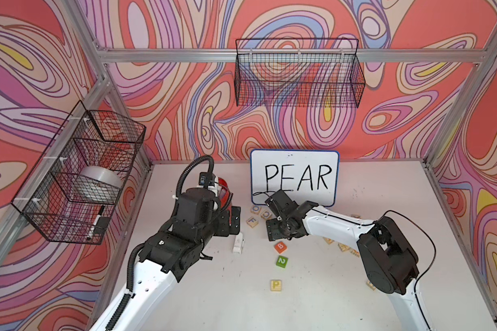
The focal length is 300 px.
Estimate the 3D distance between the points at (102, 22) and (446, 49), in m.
1.028
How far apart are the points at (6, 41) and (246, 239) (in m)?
0.765
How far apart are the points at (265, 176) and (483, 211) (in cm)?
71.8
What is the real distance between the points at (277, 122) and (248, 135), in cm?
12.7
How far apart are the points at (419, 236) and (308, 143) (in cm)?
69.8
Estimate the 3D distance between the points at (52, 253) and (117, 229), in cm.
29.8
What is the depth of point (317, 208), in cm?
72.9
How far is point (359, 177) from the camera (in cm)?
118.7
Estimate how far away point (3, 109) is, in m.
0.607
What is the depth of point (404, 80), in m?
1.007
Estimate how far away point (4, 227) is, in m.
0.594
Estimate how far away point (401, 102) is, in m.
1.064
